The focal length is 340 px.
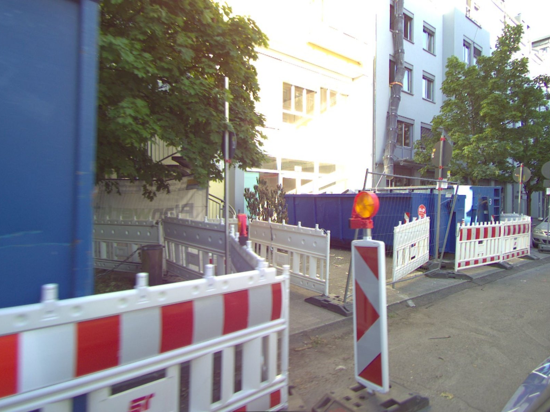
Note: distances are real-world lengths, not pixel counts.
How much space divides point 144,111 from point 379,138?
15.2 metres

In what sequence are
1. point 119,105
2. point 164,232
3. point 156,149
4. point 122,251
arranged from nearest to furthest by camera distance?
point 119,105 → point 164,232 → point 122,251 → point 156,149

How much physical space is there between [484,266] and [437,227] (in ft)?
4.72

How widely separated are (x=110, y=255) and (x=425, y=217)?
6599mm

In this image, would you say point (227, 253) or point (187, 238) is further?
point (227, 253)

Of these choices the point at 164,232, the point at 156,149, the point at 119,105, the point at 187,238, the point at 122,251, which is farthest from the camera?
the point at 156,149

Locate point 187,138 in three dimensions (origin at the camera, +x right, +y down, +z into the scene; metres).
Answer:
(-1.28, -0.96, 4.96)

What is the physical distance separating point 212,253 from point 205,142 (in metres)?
4.37

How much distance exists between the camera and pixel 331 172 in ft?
60.8

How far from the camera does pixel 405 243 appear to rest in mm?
6477

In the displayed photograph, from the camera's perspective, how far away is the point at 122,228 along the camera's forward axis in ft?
21.5

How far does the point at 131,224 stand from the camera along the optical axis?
6.46m

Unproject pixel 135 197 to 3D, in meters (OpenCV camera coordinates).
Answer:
(-2.84, -0.16, 6.89)

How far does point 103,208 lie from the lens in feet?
23.5

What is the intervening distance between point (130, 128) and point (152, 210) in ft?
8.69

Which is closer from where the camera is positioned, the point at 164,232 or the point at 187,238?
the point at 187,238

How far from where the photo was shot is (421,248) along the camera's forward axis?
7215mm

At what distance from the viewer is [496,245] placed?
8.34m

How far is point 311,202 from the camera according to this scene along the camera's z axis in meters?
12.1

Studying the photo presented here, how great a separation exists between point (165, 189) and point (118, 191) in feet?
4.11

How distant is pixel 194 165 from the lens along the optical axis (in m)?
4.82

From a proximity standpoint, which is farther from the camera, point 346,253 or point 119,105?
point 346,253

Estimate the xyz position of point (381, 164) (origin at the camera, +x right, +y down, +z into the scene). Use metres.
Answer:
(5.49, -2.08, 17.64)
